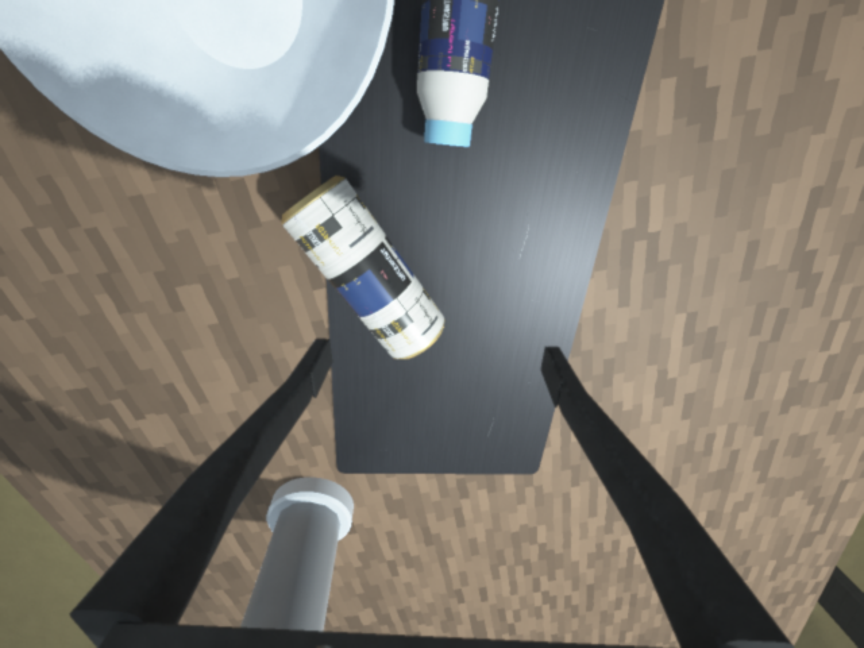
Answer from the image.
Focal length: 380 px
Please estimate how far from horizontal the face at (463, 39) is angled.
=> 5°
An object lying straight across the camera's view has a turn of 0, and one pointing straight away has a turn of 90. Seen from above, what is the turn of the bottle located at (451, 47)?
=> 85°
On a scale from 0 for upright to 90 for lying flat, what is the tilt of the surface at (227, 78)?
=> 47°
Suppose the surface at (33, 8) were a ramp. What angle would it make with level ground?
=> 55°
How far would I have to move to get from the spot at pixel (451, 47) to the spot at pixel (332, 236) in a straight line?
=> 126 mm
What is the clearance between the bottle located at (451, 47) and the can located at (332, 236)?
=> 57 mm
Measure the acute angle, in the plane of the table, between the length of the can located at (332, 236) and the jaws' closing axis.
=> 56°
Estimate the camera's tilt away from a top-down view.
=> 27°
